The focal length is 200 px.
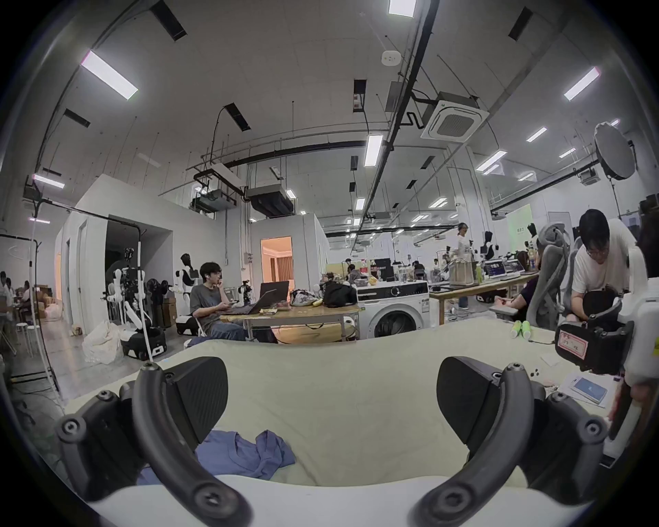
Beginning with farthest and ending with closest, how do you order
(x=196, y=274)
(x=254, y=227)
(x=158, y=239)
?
(x=254, y=227)
(x=158, y=239)
(x=196, y=274)

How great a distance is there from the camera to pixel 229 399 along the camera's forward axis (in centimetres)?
49.0

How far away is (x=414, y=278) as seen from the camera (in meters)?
1.585

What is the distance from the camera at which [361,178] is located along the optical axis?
799.0 cm

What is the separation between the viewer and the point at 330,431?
372mm

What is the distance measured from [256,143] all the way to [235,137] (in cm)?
68.3

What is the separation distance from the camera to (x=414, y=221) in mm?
8336

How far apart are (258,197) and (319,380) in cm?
545.3

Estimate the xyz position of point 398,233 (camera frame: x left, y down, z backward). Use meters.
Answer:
(-3.019, -1.377, -8.218)

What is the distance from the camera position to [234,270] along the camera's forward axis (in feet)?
18.932

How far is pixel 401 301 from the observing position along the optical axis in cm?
142.3

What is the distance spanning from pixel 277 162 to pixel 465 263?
22.341ft

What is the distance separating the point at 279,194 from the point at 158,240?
3.600 metres

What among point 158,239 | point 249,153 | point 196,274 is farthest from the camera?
point 249,153

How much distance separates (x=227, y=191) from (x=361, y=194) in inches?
230.90

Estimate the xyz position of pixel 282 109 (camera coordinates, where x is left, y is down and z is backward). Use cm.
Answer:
(121.8, -403.3, -396.2)

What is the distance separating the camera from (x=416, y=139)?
534.8cm

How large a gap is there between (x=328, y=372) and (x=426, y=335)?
2.105ft

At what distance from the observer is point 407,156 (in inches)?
256.18

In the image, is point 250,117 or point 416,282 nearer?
point 416,282

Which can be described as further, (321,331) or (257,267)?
(257,267)

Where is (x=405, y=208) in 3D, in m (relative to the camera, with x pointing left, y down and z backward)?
(-3.536, -2.599, -8.476)

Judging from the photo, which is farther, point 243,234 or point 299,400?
point 243,234
